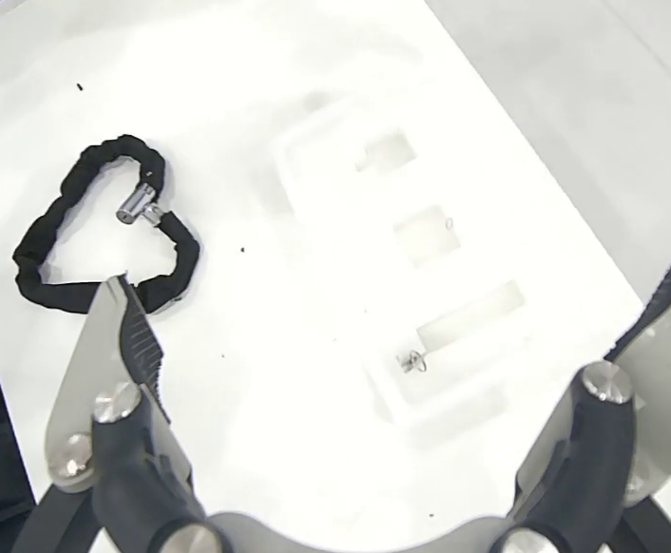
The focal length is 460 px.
need distance the foam tray located at (394, 240) to the key located at (410, 361)
Measure in m. No need to be exact. Answer in JSON.
=> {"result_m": 0.11}
i need the depth for the key located at (410, 361)
Measure in m. No need to be exact. Answer in JSON.
=> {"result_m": 0.39}
Check whether the distance from the camera to the foam tray located at (394, 240) exceeds 0.3 metres. Answer in JSON.
=> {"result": true}
